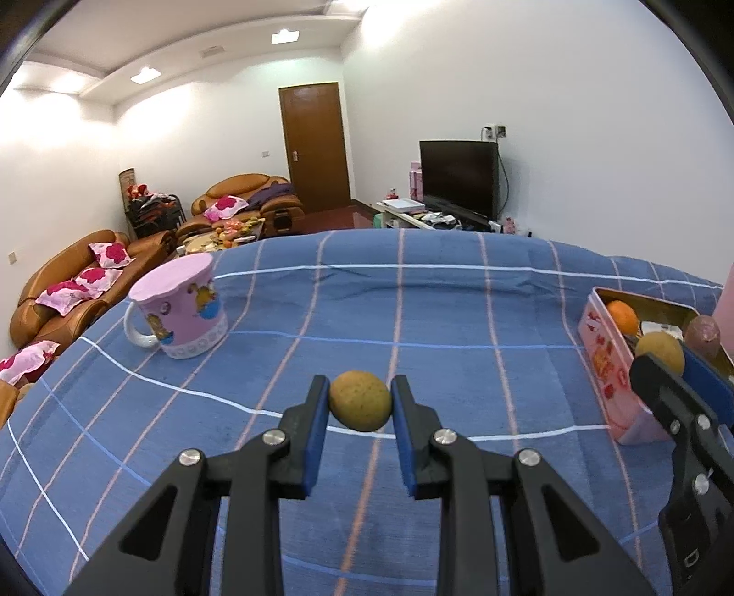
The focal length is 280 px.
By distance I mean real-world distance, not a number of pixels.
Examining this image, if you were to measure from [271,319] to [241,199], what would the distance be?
3.388 metres

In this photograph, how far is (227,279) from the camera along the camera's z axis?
34.8cm

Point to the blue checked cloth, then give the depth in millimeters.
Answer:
[459,292], 268 millimeters

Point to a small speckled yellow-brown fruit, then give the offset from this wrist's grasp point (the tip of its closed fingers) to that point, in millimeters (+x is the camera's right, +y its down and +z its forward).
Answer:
[361, 401], offset (1, -1, -27)

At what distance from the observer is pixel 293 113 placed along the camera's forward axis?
3273 mm

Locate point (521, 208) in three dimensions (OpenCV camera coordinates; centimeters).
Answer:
(89.4, -57.8, 128.1)

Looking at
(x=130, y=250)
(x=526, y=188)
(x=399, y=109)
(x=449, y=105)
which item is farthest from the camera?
(x=130, y=250)

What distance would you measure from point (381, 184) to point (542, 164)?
7.588 ft

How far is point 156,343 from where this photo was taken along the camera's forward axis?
263 mm

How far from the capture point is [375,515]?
12.3 cm

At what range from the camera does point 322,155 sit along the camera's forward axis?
3.736m

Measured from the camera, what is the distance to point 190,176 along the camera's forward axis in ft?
10.493

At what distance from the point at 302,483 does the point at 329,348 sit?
18.5 cm

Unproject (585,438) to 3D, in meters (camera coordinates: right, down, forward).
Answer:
(0.158, 0.088, 0.133)

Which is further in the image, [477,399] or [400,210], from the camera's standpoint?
[400,210]

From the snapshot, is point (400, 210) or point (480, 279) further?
point (400, 210)

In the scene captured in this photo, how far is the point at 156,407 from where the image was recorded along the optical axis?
7.50 inches

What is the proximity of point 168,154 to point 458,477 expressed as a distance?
4639 millimetres

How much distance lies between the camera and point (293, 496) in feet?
0.213
